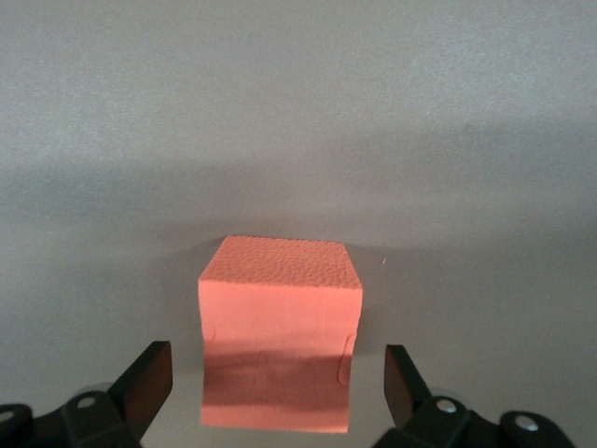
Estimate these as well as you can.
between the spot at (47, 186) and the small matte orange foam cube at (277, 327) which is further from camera The spot at (47, 186).
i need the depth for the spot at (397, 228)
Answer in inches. 7.0 in.
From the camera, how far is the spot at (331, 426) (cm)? 13.8 cm.
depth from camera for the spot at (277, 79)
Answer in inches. 6.4 in.
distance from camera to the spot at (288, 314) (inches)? 5.0 in.
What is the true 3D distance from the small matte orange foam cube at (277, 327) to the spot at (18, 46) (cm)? 16.8 cm.
